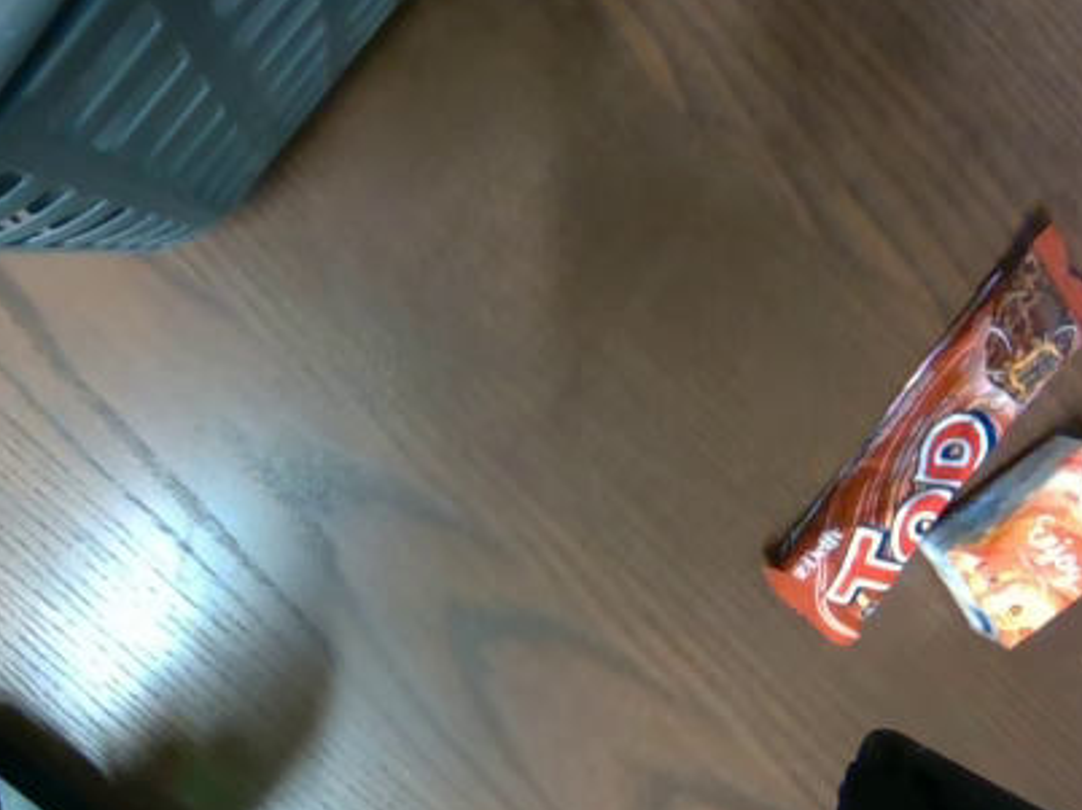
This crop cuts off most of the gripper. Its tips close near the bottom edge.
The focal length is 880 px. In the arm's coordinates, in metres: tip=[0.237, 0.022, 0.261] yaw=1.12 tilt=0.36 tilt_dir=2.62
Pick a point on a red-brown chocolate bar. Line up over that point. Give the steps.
Red-brown chocolate bar: at (1029, 321)
Where the gripper would land: (396, 486)
Error right in the picture ≈ 0.244 m
Error up in the picture ≈ 0.069 m
Picture right, in the arm's axes = (cos(yaw), sin(yaw)) = (cos(1.12), sin(1.12)) = (0.436, 0.900)
Picture up, in the arm's axes = (-sin(yaw), cos(yaw)) = (-0.900, 0.436)
Move = error right × picture right + error up × picture up = 0.244 × (0.436, 0.900) + 0.069 × (-0.900, 0.436) = (0.044, 0.250) m
Goal = tip + move = (0.237, 0.022) + (0.044, 0.250) = (0.281, 0.272) m
Distance to move = √(0.044² + 0.250²) = 0.254 m
Lined up already (within 0.02 m)? 0.254 ≥ 0.02, so no
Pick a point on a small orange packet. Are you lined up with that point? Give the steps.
Small orange packet: at (1029, 547)
Where the gripper would land: (396, 486)
Error right in the picture ≈ 0.244 m
Error up in the picture ≈ -0.017 m
Picture right, in the arm's axes = (cos(yaw), sin(yaw)) = (cos(1.12), sin(1.12)) = (0.436, 0.900)
Picture up, in the arm's axes = (-sin(yaw), cos(yaw)) = (-0.900, 0.436)
Move = error right × picture right + error up × picture up = 0.244 × (0.436, 0.900) + (-0.017) × (-0.900, 0.436) = (0.122, 0.212) m
Goal = tip + move = (0.237, 0.022) + (0.122, 0.212) = (0.359, 0.234) m
Distance to move = √(0.122² + 0.212²) = 0.245 m
Lined up (within 0.02 m)? 0.245 ≥ 0.02, so no
